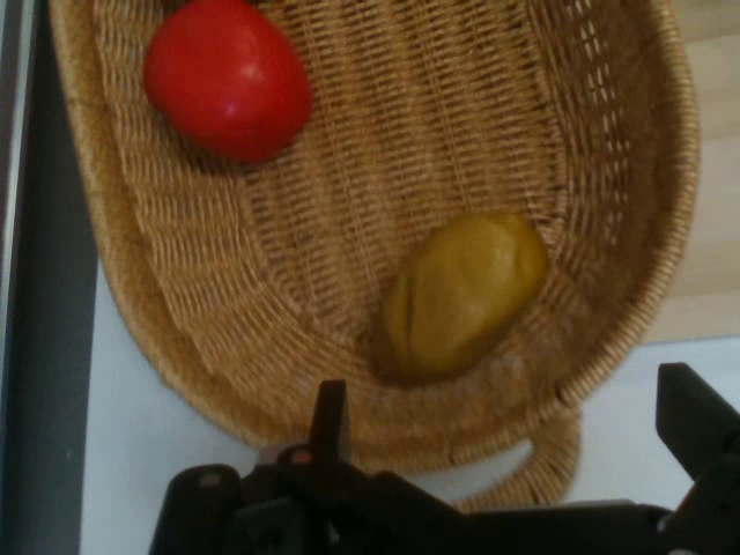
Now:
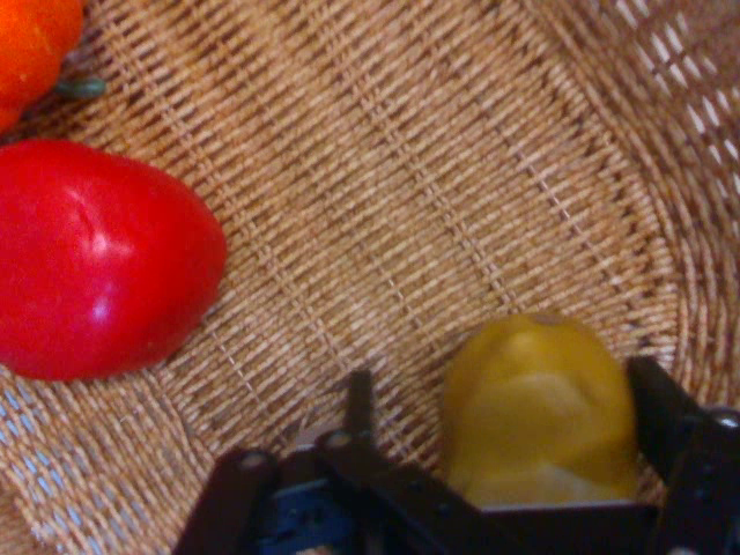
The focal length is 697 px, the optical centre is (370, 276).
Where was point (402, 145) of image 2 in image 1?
[430, 83]
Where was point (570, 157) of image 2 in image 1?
[525, 124]
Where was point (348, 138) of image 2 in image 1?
[400, 68]
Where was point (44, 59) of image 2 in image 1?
out of view
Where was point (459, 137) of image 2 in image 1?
[465, 90]
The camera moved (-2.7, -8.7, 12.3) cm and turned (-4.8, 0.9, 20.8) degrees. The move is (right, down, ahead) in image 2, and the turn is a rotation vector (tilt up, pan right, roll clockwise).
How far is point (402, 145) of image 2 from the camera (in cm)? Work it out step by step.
In image 1: (430, 83)
Lens distortion: small
Without the rotation = (430, 83) rotated by (4.8, -0.9, -20.8) degrees = (336, 13)
Disparity in y = 13 - 145 = -132 px
Pixels from centre = 13 - 276 = -263 px
Depth = (focal length * move down - pixels from centre * move ahead) / disparity = (697 * (-8.7) - (-263) * 12.3) / (-132) = (-6063.9 - (-3234.9)) / (-132) = -2829 / (-132) = 21.4 cm
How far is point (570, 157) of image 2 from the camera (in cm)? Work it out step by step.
In image 1: (525, 124)
Lens distortion: small
Without the rotation = (525, 124) rotated by (4.8, -0.9, -20.8) degrees = (441, 19)
Disparity in y = 19 - 157 = -138 px
Pixels from centre = 19 - 276 = -257 px
Depth = (focal length * move down - pixels from centre * move ahead) / disparity = (697 * (-8.7) - (-257) * 12.3) / (-138) = (-6063.9 - (-3161.1)) / (-138) = -2902.8 / (-138) = 21.0 cm
